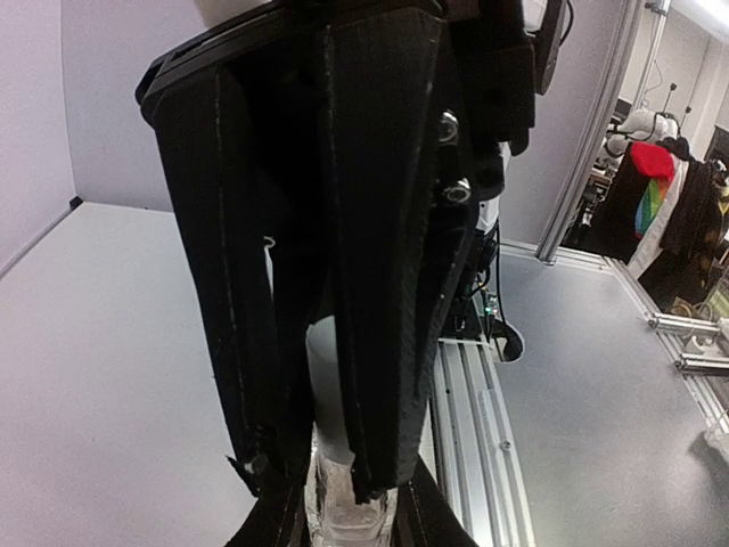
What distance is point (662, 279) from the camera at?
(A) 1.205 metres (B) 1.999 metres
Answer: (A)
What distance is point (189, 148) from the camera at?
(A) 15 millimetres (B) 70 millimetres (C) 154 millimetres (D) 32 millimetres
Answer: (B)
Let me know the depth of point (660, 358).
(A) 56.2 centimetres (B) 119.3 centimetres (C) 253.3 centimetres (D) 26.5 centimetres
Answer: (A)
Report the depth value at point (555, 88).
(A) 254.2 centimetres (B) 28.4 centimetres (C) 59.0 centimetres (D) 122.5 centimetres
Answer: (C)
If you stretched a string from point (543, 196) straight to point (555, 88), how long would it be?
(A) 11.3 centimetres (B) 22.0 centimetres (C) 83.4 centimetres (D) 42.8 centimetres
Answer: (B)
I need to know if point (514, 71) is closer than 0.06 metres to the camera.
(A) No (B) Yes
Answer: (A)
